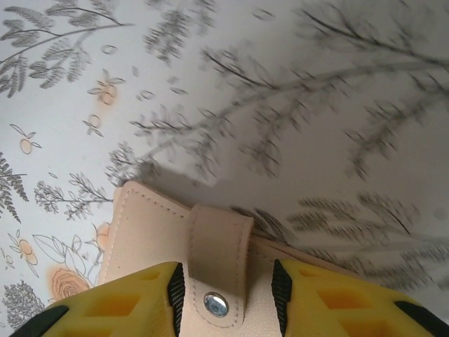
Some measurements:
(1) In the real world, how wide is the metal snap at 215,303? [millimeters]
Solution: 11
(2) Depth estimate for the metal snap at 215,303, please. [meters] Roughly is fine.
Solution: 0.10
